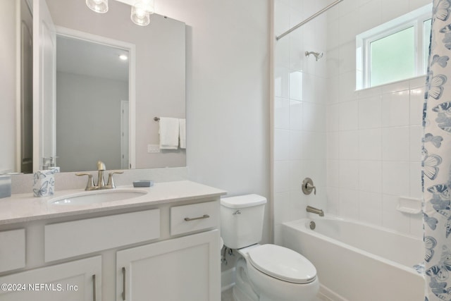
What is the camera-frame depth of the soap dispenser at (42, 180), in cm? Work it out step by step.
Edge pixels: (47, 167), (47, 196)
Real span across the line of sight ≈ 13.6 cm
Span in pixels = 196 - 167 = 29 px
Focal length ≈ 220 px
Depth = focal length × real span / span in pixels = 220 × 13.6 / 29 = 103.2 cm
